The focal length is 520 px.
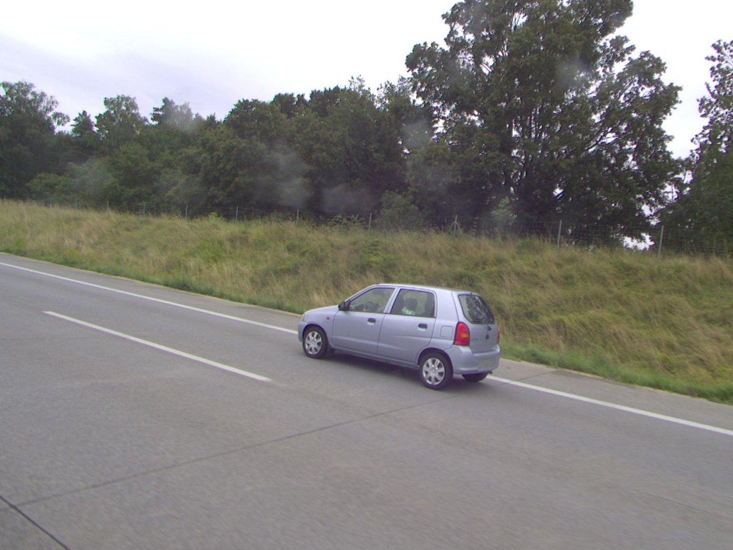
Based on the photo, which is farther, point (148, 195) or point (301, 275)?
point (148, 195)

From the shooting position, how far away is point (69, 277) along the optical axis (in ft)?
63.2

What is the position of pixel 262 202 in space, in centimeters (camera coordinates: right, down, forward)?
(-795, -539, 4151)

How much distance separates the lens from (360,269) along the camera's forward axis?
22.0 metres

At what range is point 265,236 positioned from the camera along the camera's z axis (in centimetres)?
2814

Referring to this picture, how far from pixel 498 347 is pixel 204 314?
334 inches

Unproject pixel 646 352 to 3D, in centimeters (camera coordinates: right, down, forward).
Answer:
(794, 212, 1393)

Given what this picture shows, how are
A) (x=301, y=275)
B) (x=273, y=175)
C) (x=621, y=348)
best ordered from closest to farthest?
1. (x=621, y=348)
2. (x=301, y=275)
3. (x=273, y=175)

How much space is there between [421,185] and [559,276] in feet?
33.4

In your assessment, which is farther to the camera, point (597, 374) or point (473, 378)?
point (597, 374)

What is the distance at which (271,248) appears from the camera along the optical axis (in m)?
27.2

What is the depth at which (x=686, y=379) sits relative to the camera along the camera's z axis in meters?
11.6

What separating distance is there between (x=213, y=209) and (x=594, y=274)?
32562 millimetres

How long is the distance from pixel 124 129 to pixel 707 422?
83869 mm

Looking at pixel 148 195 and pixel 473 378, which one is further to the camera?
pixel 148 195

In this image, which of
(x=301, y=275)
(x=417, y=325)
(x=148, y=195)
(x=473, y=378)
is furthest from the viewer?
(x=148, y=195)

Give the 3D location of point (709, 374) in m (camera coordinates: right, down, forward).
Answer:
(8.63, 2.41, 12.20)

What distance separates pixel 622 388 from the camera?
944 centimetres

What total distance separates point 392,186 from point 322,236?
21.9 metres

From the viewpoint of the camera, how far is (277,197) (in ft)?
135

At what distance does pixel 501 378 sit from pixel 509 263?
43.3ft

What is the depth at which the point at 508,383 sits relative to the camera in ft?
22.0

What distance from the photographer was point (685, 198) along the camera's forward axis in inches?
972
